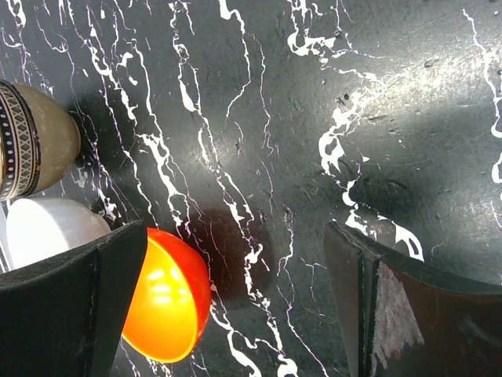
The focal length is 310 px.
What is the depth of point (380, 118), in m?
0.183
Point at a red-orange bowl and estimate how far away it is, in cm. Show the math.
Location: (169, 302)
Endpoints: (156, 360), (185, 242)
Size in pixels = √((185 - 156)² + (360 - 242)²) = 122 px
Real size ≈ 10.3 cm
Distance from the camera = focal length × real size / size in pixels = 310 × 10.3 / 122 = 26.2 cm
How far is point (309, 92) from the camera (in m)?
0.200
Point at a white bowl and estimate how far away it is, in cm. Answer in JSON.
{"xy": [47, 228], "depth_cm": 27.7}
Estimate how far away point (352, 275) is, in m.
0.103
